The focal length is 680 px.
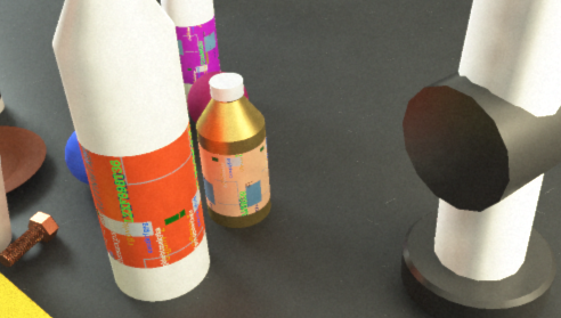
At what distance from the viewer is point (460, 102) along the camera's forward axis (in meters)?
0.455

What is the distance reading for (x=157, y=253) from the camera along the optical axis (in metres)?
0.562

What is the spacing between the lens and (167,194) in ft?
1.754

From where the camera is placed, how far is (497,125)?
438mm

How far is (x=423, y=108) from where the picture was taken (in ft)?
1.597

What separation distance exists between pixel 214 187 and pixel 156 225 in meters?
0.110

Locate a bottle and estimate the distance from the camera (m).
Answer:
[130, 120], 0.487 m

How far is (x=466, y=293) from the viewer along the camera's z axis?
0.537m

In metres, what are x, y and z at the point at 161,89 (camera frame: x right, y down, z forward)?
(-0.085, -0.050, 0.489)

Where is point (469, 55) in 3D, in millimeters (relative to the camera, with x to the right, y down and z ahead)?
(127, -70, 460)

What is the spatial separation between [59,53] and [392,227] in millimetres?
350

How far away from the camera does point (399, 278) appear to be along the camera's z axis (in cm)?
60.2

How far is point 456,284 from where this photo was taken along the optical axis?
0.546m
